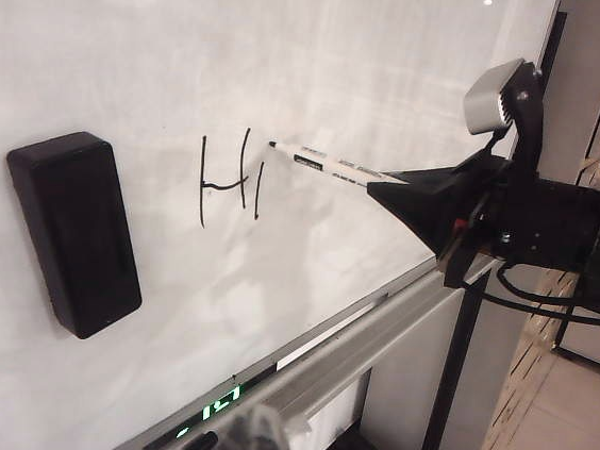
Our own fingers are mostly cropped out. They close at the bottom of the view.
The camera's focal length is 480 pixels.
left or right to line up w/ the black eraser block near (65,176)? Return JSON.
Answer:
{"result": "left"}
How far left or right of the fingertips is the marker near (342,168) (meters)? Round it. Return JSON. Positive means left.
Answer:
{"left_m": -0.04}
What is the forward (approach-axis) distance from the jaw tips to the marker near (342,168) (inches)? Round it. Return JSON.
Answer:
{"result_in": 12}
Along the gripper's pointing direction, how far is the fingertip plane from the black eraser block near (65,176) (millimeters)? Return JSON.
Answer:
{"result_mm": 182}
